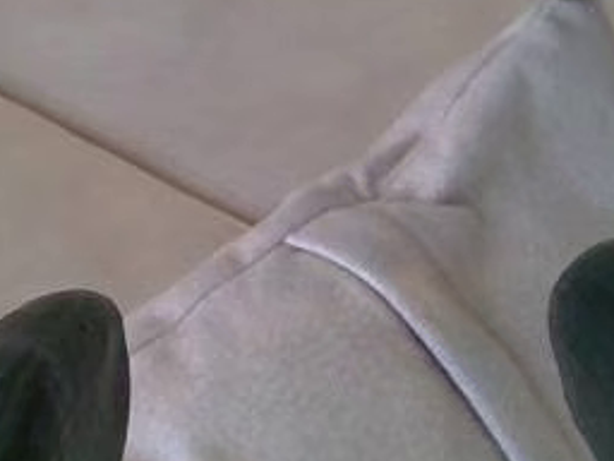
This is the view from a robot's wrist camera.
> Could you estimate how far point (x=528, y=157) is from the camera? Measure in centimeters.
28.5 cm
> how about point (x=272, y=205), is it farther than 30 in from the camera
No
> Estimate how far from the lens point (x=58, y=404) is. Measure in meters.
0.076 m
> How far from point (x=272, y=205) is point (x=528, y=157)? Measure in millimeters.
243 mm
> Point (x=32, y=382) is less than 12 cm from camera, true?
Yes
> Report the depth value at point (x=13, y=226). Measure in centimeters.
49.9 cm
